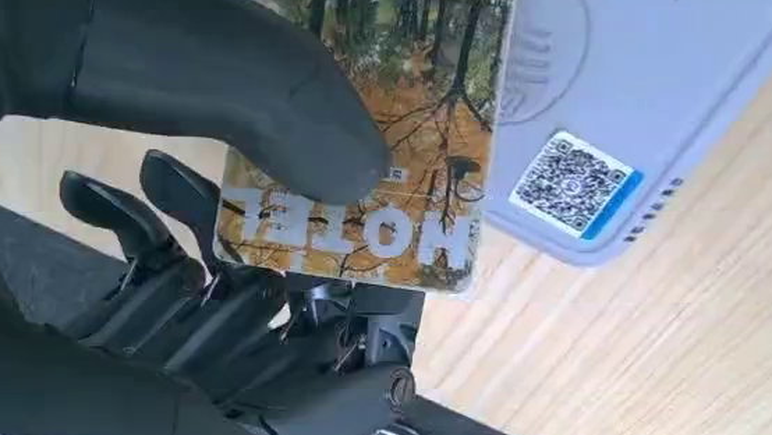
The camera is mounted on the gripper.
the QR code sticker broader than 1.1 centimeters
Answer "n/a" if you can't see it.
yes

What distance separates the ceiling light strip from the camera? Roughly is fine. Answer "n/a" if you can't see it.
n/a

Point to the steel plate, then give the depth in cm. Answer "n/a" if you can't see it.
n/a

